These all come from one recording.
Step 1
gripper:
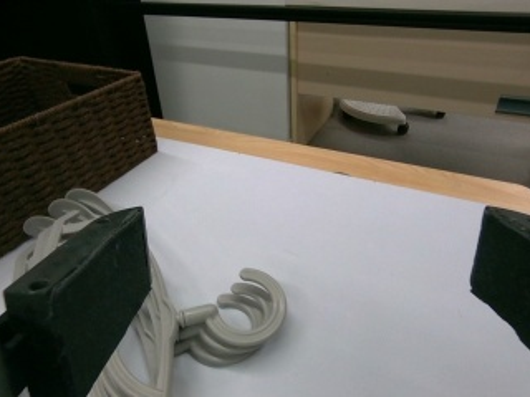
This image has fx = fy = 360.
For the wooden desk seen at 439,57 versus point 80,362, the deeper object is the wooden desk seen at 439,57.
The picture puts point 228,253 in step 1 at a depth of 363 millimetres.
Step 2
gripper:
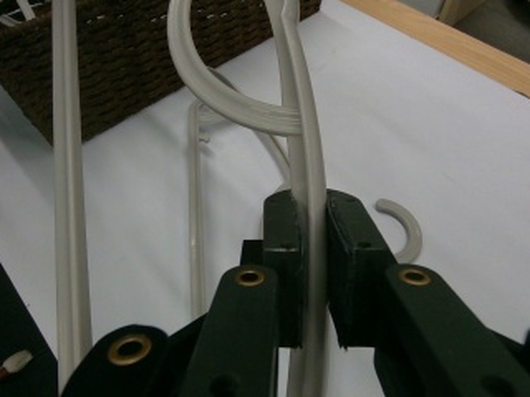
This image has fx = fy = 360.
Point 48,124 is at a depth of 319 millimetres.
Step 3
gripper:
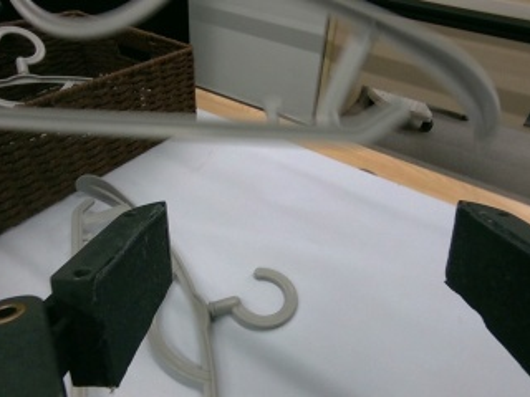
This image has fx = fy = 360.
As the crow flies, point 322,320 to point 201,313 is 105 millimetres.
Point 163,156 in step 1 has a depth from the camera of 541 millimetres.
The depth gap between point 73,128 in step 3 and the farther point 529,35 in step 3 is 554 millimetres.
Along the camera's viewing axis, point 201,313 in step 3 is 308 millimetres out.
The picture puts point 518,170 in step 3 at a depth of 1586 millimetres.
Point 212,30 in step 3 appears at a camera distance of 1696 millimetres.
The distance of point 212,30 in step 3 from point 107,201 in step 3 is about 1507 millimetres.
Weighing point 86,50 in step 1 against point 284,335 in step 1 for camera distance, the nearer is point 284,335 in step 1.
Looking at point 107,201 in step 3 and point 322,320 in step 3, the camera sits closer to point 322,320 in step 3.
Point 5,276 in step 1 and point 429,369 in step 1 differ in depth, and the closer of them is point 429,369 in step 1.
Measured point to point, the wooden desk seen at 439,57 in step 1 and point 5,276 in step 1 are 1350 millimetres apart.
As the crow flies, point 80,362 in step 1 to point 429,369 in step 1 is 260 millimetres.
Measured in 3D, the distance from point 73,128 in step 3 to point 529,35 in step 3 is 1123 millimetres.
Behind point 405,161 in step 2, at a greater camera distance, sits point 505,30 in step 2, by 1114 millimetres.
